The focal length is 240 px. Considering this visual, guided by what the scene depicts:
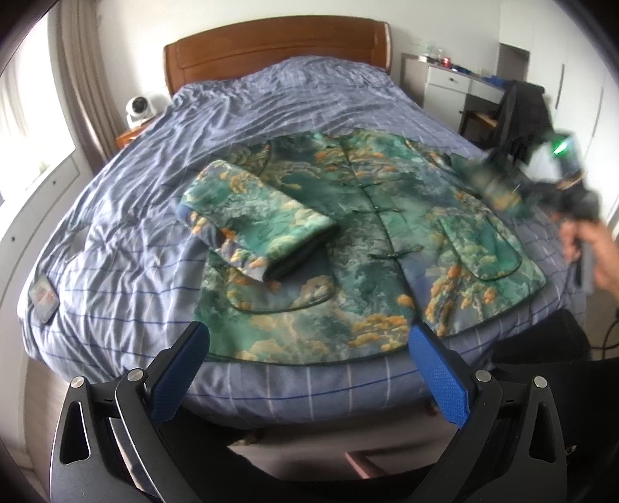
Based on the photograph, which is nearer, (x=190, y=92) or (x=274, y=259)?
(x=274, y=259)

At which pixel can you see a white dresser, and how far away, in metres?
(452, 89), 1.260 metres

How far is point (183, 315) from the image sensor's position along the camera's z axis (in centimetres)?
29.0

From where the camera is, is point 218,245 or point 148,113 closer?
point 218,245

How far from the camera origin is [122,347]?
10.42 inches

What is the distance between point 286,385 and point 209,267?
190 mm

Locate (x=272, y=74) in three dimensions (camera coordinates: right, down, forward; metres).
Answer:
(-0.233, -1.198, 1.231)

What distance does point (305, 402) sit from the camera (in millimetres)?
251

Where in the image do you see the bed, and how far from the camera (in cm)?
(155, 201), 47.8 cm

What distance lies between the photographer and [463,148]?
1.946 ft

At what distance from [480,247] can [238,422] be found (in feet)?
1.503

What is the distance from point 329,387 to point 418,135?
77.1 centimetres

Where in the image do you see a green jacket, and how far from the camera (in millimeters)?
[368,248], 328 millimeters

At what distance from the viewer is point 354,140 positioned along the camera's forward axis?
1.926ft

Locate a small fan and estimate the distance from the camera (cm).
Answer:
(137, 109), 137.3 cm

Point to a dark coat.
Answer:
(522, 116)

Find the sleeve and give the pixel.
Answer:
[495,185]

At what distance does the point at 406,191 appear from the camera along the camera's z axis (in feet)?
1.416

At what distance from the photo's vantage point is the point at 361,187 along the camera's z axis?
45.2 cm

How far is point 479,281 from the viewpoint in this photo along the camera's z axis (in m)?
0.277

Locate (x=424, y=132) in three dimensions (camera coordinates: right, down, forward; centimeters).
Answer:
(41.7, -44.3, 69.7)

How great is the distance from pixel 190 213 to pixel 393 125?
739mm

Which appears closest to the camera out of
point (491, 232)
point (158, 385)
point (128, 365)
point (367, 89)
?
point (158, 385)
